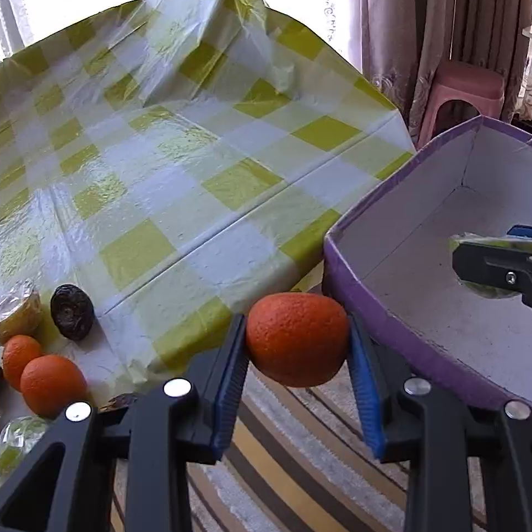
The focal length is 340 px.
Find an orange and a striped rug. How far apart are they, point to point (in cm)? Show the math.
Orange: at (296, 334), depth ≈ 10.4 cm
Striped rug: at (299, 510), depth ≈ 11.8 cm
Gap across the image ≈ 9.3 cm
Depth gap = 11.8 - 10.4 = 1.4 cm
Straight-line distance = sqrt(gap across the image^2 + depth gap^2) = sqrt(9.3^2 + 1.4^2) = 9.4 cm
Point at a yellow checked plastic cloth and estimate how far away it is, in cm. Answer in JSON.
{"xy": [170, 155], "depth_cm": 34.5}
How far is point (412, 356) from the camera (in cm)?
19.8
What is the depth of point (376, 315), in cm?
21.0
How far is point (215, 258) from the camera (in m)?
0.246
